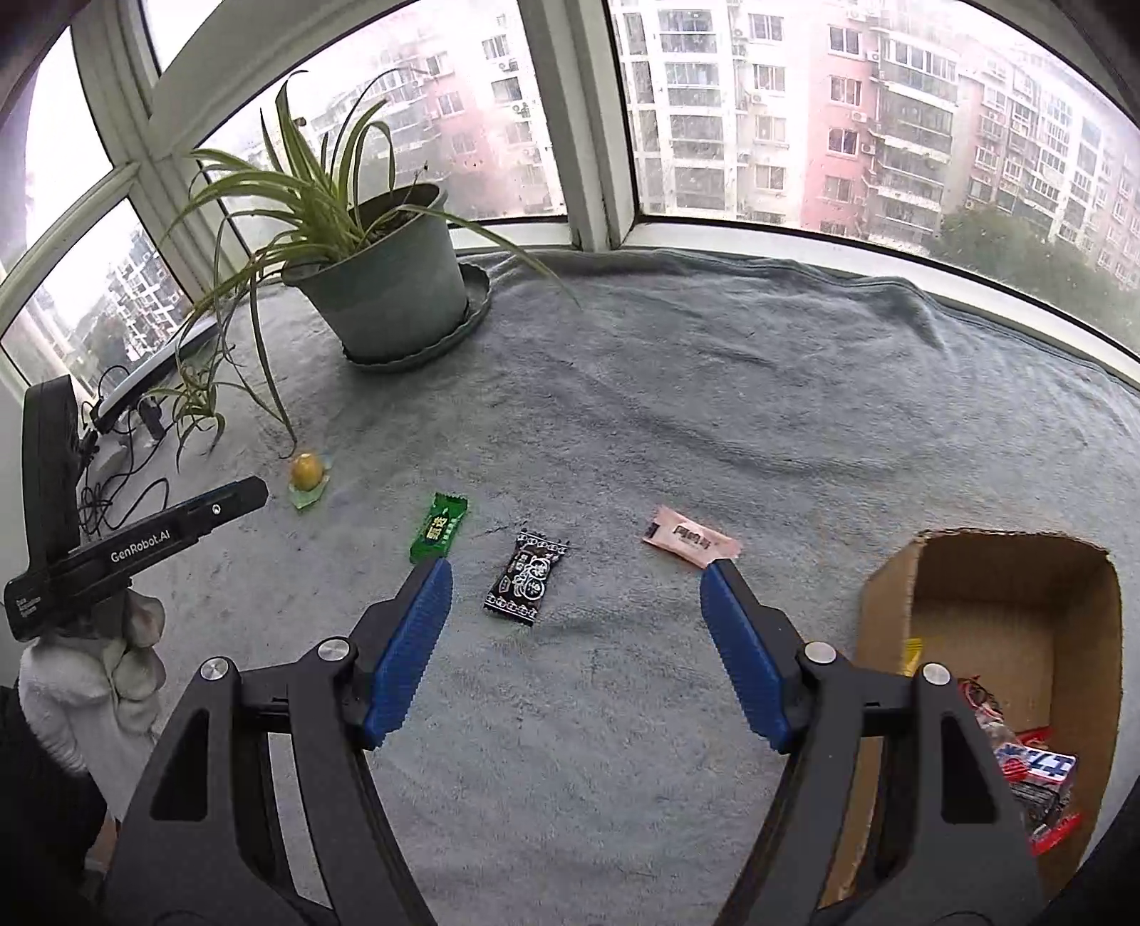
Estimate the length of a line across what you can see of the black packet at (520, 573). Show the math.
Physical size: about 2.3 cm
Edge pixels: (505, 567), (546, 585)
Apparent size = sqrt((546 - 505)^2 + (585 - 567)^2) = 45 px
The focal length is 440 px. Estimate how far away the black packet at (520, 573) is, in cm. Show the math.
Distance = focal length * physical size / apparent size = 440 * 2.3 / 45 = 22.5 cm
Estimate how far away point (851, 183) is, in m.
0.282
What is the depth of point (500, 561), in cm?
23.5
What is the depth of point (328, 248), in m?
0.279
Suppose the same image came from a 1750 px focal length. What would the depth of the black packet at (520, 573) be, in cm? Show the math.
Distance = focal length * physical size / apparent size = 1750 * 2.3 / 45 = 89.4 cm
